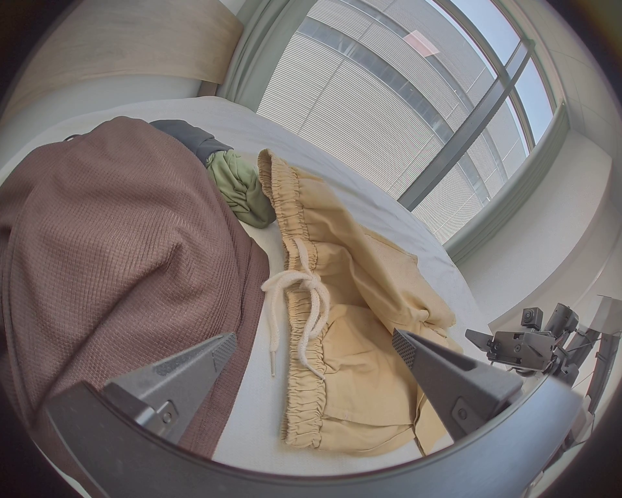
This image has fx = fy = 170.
Query: Is pixel (x=241, y=182) nearer than 30 cm to the camera or not?
Result: yes
Query: Is pixel (x=307, y=398) nearer than 6 cm to the camera or not?
Result: no
Query: Is pixel (x=305, y=332) nearer than 6 cm to the camera or not?
Result: no
Query: Is pixel (x=408, y=341) nearer than 2.9 cm to the camera or not?
Result: no
Query: Is pixel (x=209, y=166) nearer than 7 cm to the camera or not?
Result: no
Query: Is pixel (x=284, y=286) nearer than 30 cm to the camera or not?
Result: yes
Query: How far does pixel (x=169, y=296) lie from the point of view of this shot? Round it.
Result: 8 cm
Query: How far is it from pixel (x=408, y=341) over to pixel (x=305, y=332)? Round it.
Result: 8 cm
